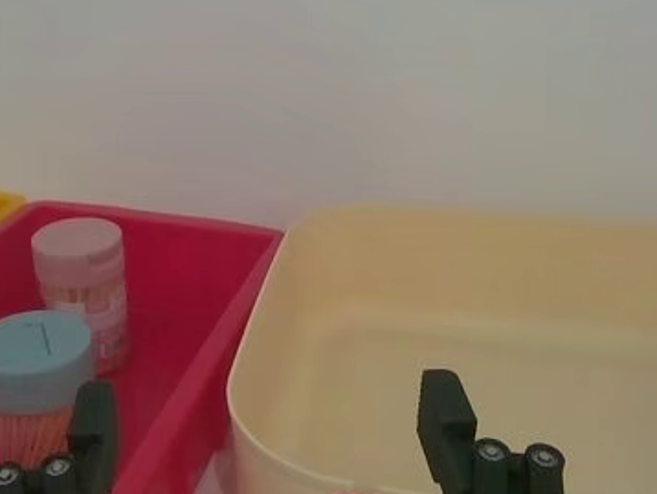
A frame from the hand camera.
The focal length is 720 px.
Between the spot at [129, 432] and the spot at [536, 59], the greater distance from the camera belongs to the spot at [536, 59].
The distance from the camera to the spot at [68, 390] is 28.4 centimeters.
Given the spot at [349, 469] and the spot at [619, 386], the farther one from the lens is the spot at [619, 386].
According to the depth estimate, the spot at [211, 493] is 33.5 centimeters from the camera.
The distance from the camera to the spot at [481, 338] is 46.9 centimeters.
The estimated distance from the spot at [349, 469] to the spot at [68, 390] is 15.3 centimeters.
